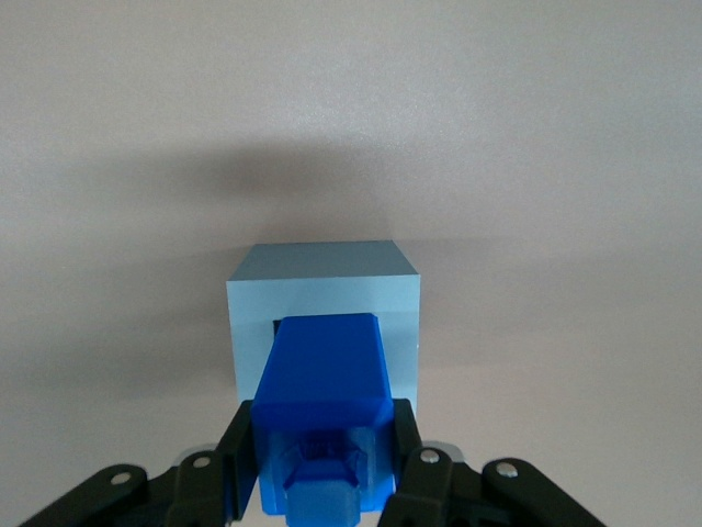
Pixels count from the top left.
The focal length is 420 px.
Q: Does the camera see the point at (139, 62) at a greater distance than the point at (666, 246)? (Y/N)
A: N
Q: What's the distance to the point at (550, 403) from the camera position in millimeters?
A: 311 mm
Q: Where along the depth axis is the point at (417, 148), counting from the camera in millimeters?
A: 257 mm
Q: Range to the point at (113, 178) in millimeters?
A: 250 mm
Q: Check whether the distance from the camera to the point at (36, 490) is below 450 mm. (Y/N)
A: Y
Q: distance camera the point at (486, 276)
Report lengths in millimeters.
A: 281 mm
